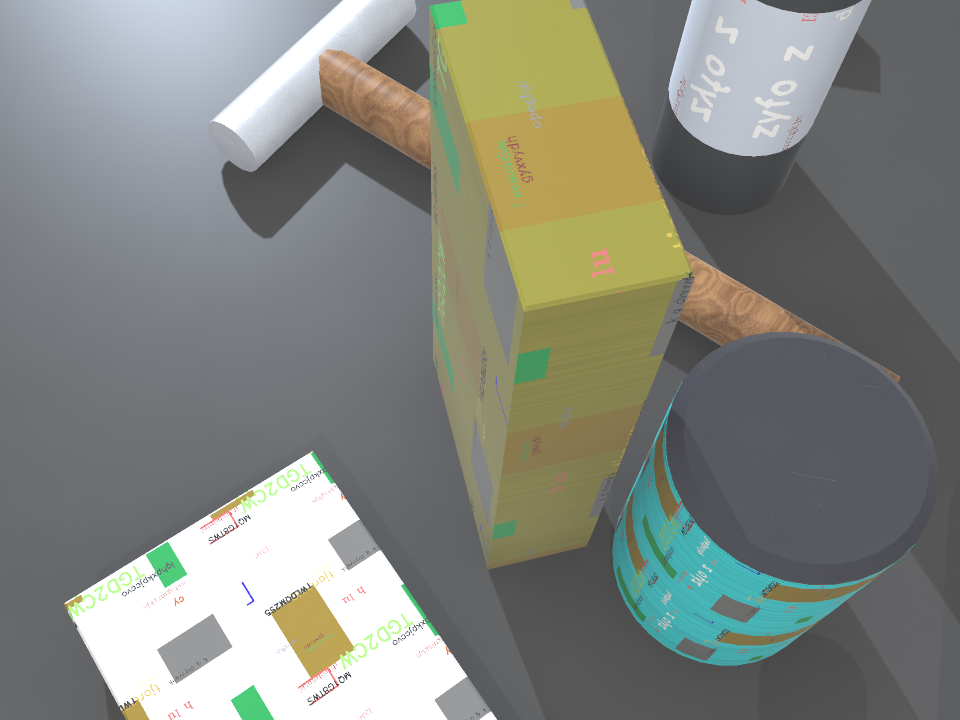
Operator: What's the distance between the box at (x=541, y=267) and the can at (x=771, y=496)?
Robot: 4.0 in
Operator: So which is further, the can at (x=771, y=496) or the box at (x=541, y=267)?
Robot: the can
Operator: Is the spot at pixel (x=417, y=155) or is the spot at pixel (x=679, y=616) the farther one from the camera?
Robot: the spot at pixel (x=417, y=155)
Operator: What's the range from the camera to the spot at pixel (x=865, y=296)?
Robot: 17.3 in
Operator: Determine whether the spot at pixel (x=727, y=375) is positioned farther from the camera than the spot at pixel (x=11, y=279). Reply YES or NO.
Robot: NO
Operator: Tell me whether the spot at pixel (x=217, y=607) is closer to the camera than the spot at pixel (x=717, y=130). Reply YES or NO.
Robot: YES
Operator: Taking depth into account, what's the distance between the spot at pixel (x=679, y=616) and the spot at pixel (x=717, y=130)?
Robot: 7.4 in
